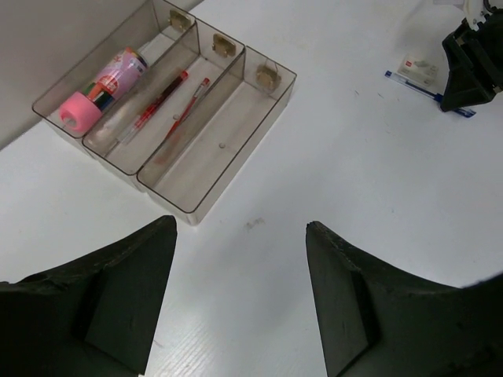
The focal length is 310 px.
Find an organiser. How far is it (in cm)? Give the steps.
Pixel: (181, 133)
Opposite edges: (97, 46), (248, 155)
Span in pixels = √((248 − 97)² + (155 − 46)²) = 186 px
Physical span ≈ 24.4 cm
Distance from the camera = focal length × physical span ÷ span in pixels = 310 × 24.4 ÷ 186 = 40.7 cm
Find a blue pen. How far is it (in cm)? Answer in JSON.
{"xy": [467, 113], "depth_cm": 47.1}
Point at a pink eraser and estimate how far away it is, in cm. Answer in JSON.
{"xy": [79, 114], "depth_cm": 38.1}
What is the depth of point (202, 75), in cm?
45.9
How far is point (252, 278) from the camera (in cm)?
36.9
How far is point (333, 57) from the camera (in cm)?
49.2
